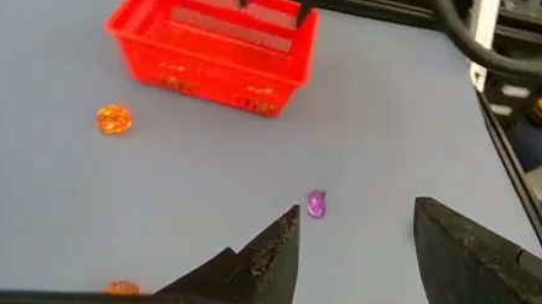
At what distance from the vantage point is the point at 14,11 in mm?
354

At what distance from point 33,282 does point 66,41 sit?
8.01 inches

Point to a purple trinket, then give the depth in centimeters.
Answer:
[316,204], 29.7 centimeters

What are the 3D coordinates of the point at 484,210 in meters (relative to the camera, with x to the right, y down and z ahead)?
(0.184, 0.050, 0.325)

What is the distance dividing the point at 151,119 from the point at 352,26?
0.255 m

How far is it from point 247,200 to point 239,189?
0.034 ft

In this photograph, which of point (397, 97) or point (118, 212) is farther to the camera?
point (397, 97)

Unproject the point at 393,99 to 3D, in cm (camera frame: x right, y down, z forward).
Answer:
(12.2, -5.2, 38.6)

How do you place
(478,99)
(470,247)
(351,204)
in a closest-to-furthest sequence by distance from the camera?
(470,247)
(351,204)
(478,99)

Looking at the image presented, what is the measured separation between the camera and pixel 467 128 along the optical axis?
15.09 inches

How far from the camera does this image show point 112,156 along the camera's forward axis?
0.290 m

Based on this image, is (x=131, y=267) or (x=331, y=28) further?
(x=331, y=28)

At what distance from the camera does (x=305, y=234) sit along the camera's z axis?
0.281m

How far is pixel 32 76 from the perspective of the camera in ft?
1.044

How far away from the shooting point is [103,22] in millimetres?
369

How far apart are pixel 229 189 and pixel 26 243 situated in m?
0.125

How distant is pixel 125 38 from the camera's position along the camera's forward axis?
30.1 cm

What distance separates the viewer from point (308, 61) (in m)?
0.321
